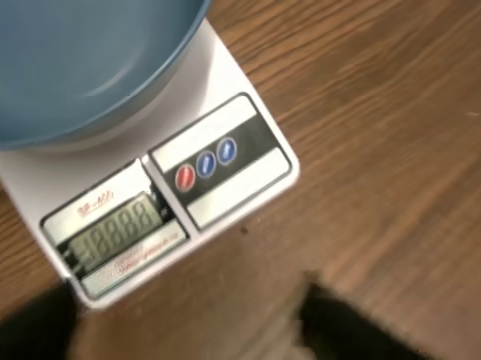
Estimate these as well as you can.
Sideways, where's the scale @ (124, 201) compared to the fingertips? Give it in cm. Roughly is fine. left: 4
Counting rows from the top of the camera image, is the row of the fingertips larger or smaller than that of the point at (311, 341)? smaller
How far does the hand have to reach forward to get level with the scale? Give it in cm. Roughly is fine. 9
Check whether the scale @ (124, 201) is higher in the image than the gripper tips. yes
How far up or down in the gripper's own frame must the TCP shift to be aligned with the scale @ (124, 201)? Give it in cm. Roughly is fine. down: 2
